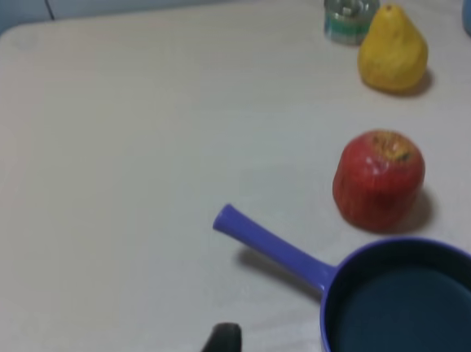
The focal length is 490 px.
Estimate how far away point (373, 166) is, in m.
0.385
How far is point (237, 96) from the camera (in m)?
0.533
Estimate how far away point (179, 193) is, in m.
0.456
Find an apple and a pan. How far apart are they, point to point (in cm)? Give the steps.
Apple: at (379, 181), depth ≈ 38.3 cm
Pan: at (415, 326), depth ≈ 37.1 cm
Difference in the image plane ≈ 11.1 cm
Depth difference = 38.3 − 37.1 = 1.2 cm
Total distance = √(difference in the image plane² + depth difference²) = √(11.1² + 1.2²) = 11.2 cm
